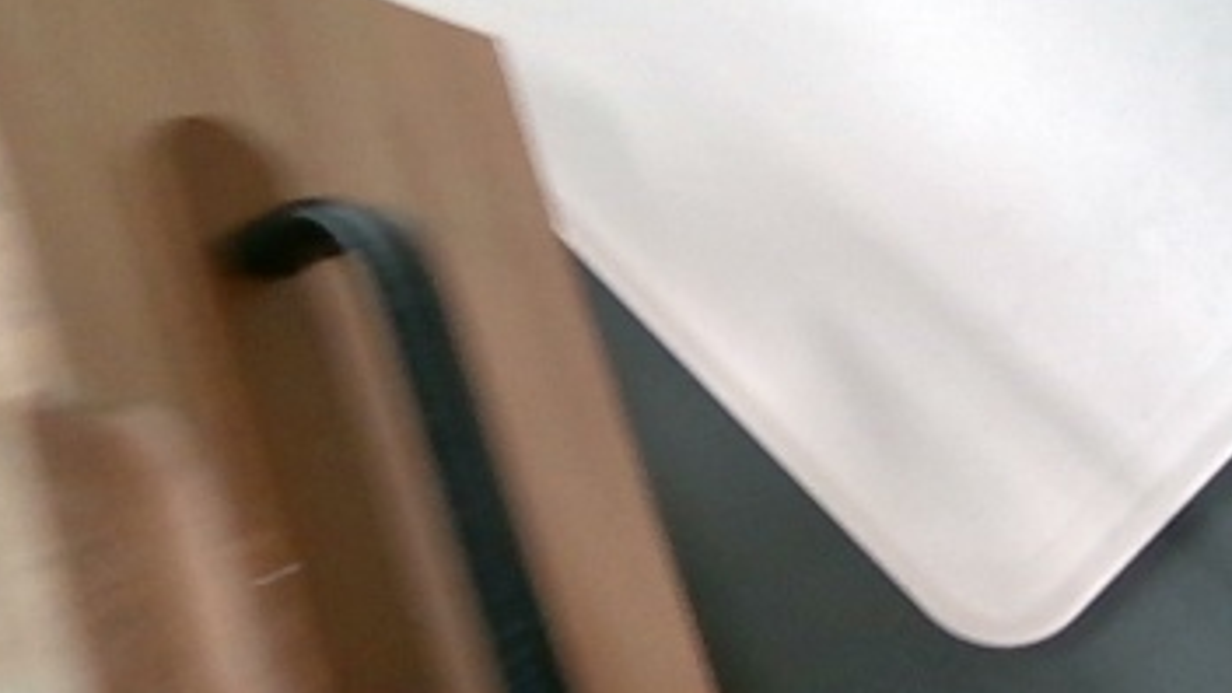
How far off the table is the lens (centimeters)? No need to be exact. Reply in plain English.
The lens's height over the table is 43 centimeters.
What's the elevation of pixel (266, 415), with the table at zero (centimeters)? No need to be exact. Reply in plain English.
Pixel (266, 415) is 28 centimeters above the table.
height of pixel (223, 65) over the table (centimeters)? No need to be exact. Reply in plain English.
Measured up from the table, pixel (223, 65) is at 27 centimeters.
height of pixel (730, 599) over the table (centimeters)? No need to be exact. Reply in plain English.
Pixel (730, 599) is 0 centimeters above the table.
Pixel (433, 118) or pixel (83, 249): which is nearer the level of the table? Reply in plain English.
The one that's lower is pixel (433, 118).
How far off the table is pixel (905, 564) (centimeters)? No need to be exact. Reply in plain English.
Pixel (905, 564) is 0 centimeters above the table.
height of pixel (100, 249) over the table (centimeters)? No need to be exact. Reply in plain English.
Measured up from the table, pixel (100, 249) is at 30 centimeters.
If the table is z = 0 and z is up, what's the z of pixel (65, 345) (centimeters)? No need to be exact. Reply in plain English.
Pixel (65, 345) is 31 centimeters above the table.
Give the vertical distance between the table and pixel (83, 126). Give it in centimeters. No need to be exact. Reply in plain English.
Relative to the table, the height of pixel (83, 126) is 30 centimeters.
